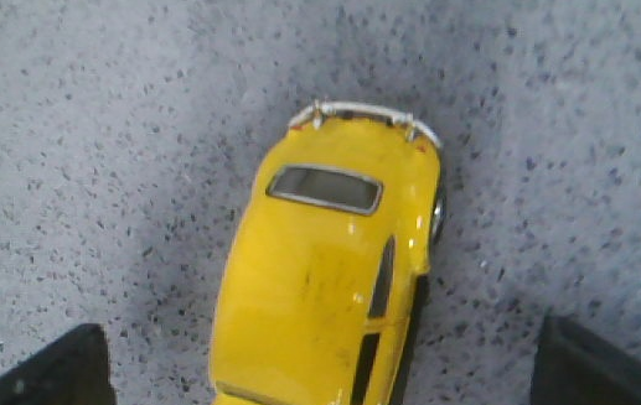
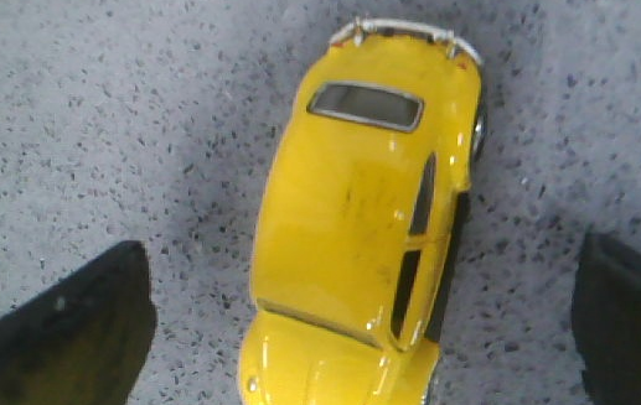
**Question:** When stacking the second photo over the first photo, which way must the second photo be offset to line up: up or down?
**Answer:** down

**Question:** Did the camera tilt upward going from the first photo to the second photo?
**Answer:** no

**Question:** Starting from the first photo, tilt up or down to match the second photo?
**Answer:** down

